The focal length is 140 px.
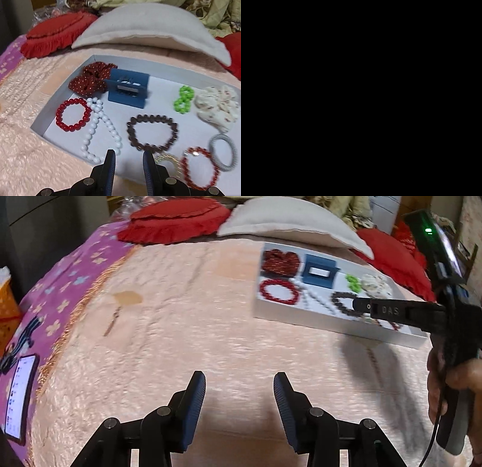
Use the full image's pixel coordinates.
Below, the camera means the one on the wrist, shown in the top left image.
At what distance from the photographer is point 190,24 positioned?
0.941ft

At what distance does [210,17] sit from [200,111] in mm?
787

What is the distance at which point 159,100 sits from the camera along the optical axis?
0.235m

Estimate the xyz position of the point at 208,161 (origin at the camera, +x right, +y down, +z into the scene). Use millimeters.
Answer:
(121, 83, 152)

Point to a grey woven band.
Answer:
(223, 151)

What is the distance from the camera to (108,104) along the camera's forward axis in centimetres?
23.6

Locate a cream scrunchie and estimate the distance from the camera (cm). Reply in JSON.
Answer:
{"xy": [217, 108], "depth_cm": 18.4}

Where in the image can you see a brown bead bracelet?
(152, 132)

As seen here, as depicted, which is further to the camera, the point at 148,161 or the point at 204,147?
the point at 204,147

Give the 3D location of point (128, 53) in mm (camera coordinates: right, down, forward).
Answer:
(21, -117, 359)

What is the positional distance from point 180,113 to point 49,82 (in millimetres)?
284

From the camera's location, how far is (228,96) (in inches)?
7.77

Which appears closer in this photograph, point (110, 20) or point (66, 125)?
point (66, 125)

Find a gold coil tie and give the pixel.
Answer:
[167,161]

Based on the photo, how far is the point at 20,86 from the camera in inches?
12.27

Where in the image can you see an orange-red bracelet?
[199, 170]

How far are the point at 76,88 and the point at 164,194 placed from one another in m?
0.213

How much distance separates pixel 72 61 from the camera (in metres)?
0.353

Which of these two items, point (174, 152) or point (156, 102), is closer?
point (174, 152)

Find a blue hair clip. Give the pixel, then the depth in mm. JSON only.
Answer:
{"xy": [128, 91], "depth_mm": 222}

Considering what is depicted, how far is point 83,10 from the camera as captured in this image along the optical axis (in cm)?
70.6

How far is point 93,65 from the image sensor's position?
10.69 inches

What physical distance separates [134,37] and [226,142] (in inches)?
11.61
